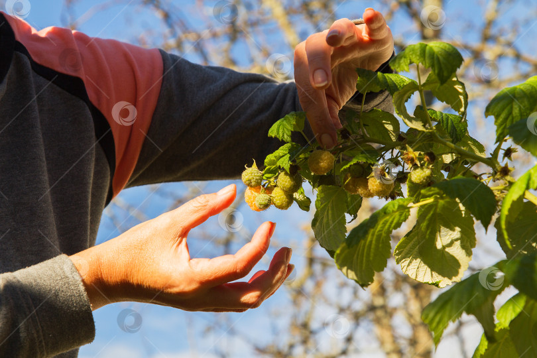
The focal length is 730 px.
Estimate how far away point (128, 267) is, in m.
0.646
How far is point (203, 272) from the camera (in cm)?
61.3
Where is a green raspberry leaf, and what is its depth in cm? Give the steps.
Pixel: (437, 242)
Edge pixels: (425, 282), (451, 199)
Apparent size = sqrt((451 - 425)**2 + (282 - 199)**2) = 87 px
True size ~ 6.3 cm
Depth = focal length * true size / apparent size = 730 * 6.3 / 87 = 52.9 cm
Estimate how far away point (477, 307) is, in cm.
44.3
